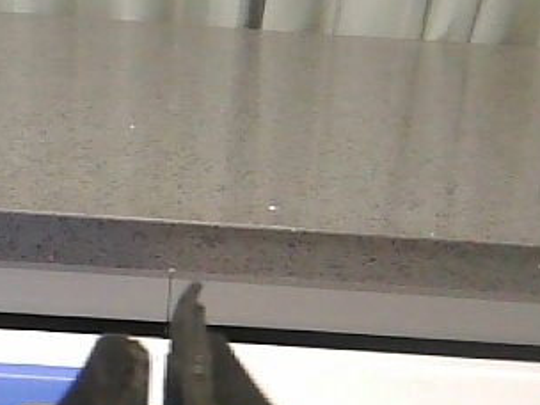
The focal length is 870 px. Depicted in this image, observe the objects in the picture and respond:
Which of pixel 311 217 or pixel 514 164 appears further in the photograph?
pixel 514 164

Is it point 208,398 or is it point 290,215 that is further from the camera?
point 290,215

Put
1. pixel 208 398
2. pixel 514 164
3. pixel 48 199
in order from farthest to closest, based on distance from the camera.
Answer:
1. pixel 514 164
2. pixel 48 199
3. pixel 208 398

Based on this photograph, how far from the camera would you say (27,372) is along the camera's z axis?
20.33 inches

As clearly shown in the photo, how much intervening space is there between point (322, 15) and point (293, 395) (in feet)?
2.35

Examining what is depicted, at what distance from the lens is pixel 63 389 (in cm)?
51.2

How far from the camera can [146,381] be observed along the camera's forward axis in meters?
0.10

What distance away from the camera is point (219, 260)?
61.1cm

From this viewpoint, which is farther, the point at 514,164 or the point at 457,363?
the point at 514,164

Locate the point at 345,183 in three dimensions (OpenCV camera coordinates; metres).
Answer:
(0.059, -0.015, 0.701)

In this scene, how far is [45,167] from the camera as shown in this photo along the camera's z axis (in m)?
0.66

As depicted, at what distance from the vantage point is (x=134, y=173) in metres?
0.67

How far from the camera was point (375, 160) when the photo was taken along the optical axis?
0.76m

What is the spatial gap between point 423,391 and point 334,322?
0.07 meters

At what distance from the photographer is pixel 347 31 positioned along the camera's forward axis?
3.893 feet

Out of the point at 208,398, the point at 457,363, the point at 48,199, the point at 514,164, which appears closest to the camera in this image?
the point at 208,398

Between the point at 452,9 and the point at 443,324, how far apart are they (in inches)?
25.20

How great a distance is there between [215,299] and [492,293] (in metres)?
0.19

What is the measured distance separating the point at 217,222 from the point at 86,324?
0.413ft

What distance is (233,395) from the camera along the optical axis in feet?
0.33

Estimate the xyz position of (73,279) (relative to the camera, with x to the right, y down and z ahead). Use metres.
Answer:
(-0.139, 0.055, 0.609)

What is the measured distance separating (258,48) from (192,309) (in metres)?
0.98

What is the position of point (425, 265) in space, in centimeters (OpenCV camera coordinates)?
(10.7, 4.4, 62.5)
